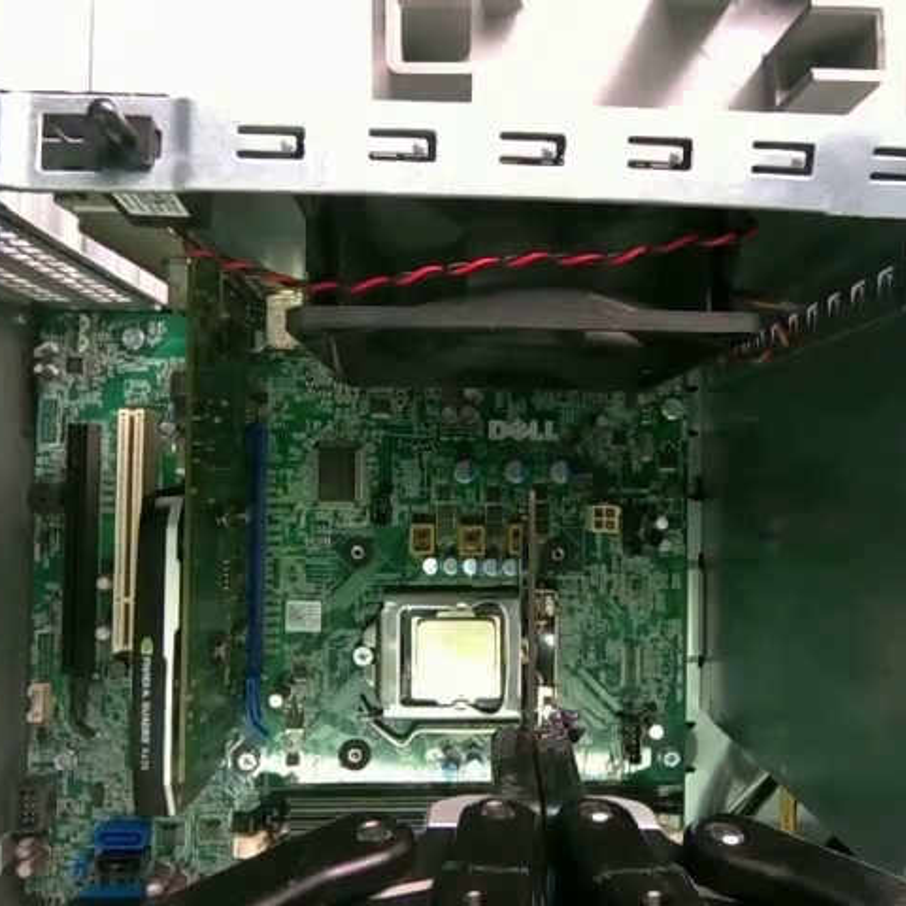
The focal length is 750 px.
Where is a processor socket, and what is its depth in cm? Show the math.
Pixel: (446, 642)
Opposite edges: (448, 589), (448, 720)
Apparent size = 720 - 589 = 131 px
Physical size ≈ 4.8 cm
Depth = focal length * physical size / apparent size = 750 * 4.8 / 131 = 27.5 cm
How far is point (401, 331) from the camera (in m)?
0.145
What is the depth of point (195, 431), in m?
0.211
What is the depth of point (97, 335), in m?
0.279
